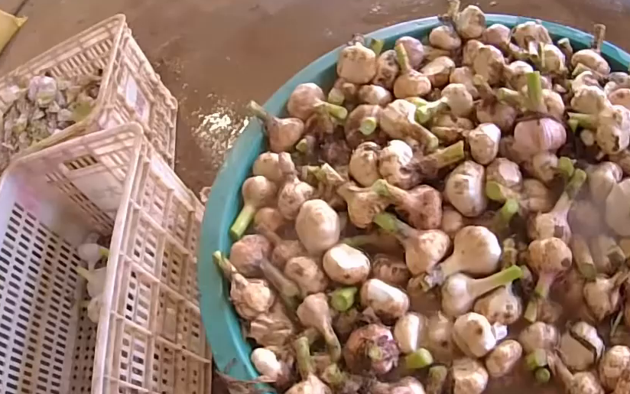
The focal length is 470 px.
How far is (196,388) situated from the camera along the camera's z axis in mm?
706

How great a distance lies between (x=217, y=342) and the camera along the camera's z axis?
0.55m

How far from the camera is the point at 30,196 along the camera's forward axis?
2.640 feet

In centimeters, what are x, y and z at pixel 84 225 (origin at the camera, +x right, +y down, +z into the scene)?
(-48.1, 6.3, 89.8)

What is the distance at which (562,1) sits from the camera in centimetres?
99.7

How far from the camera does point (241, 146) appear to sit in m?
0.69

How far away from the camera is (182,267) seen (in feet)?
2.47

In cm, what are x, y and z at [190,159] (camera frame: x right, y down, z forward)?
(-28.4, -8.3, 104.3)

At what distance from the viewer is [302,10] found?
4.106 feet

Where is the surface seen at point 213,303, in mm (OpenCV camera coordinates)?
(-129, 135, 575)

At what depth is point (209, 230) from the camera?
2.071ft

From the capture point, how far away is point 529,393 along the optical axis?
0.44m
